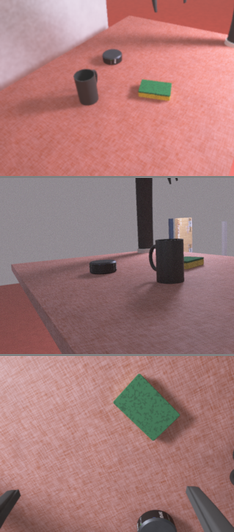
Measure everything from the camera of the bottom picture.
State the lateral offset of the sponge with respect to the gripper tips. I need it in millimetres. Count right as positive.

+61

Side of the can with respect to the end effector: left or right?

right

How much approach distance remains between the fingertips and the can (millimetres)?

180

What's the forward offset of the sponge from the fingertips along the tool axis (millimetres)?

242

